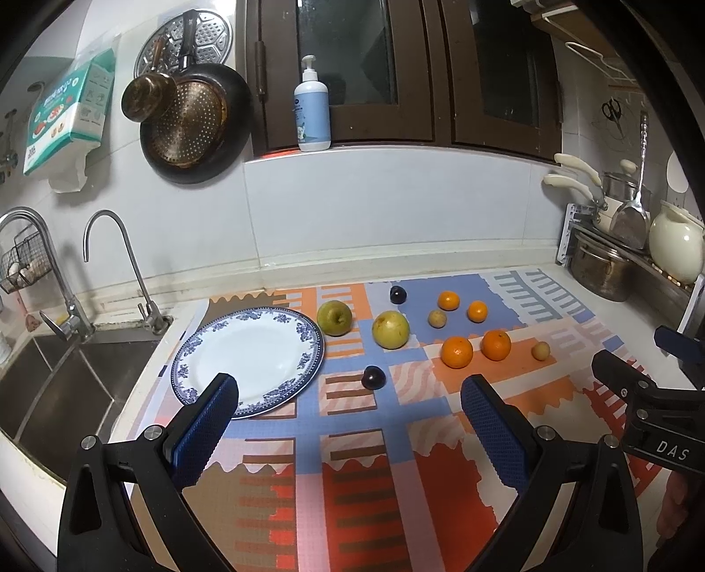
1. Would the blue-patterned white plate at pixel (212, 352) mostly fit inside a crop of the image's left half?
yes
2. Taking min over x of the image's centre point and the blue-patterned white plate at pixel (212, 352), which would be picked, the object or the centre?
the object
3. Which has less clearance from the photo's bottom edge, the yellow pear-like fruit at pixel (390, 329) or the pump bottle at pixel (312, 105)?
the yellow pear-like fruit
